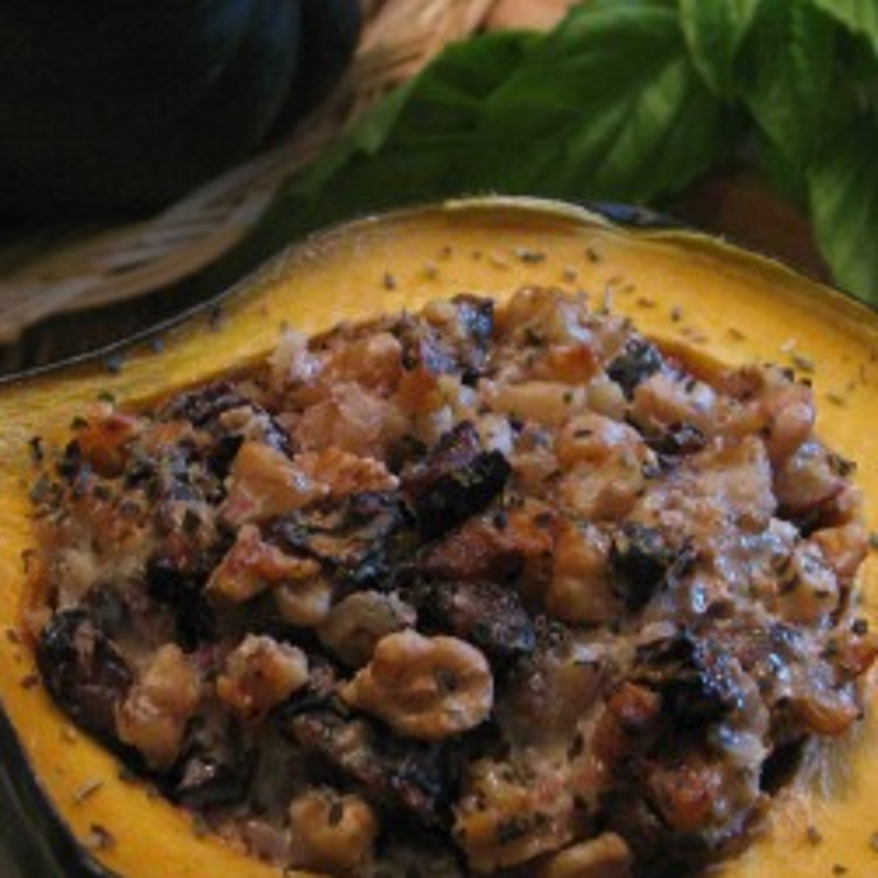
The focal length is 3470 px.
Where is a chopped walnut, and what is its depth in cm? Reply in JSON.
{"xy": [425, 687], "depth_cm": 35.3}
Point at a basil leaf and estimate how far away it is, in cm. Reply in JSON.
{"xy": [533, 117], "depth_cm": 54.0}
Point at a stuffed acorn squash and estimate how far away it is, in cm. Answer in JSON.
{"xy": [425, 820], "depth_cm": 35.4}
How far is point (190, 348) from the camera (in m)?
0.40
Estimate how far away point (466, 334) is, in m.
0.40
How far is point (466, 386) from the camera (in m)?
0.39
